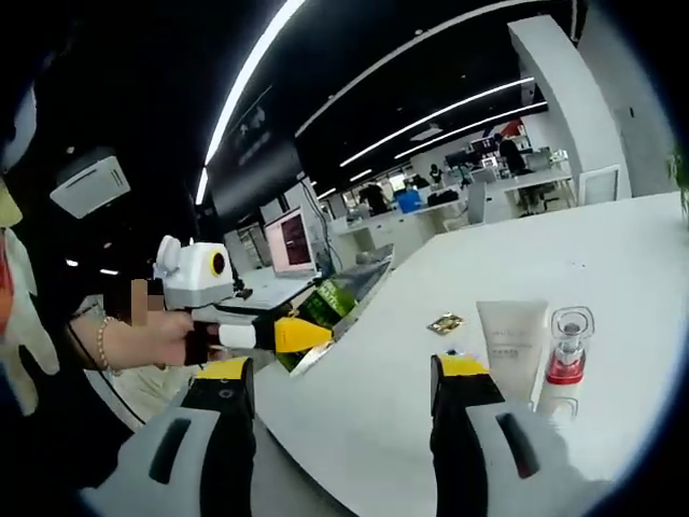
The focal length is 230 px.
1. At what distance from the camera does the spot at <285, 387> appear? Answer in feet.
1.4 feet
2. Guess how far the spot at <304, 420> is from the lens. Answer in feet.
1.1 feet
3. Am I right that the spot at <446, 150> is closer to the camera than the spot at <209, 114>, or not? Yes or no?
No
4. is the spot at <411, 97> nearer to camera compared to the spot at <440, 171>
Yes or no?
Yes
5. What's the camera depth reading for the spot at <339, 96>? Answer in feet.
8.5 feet
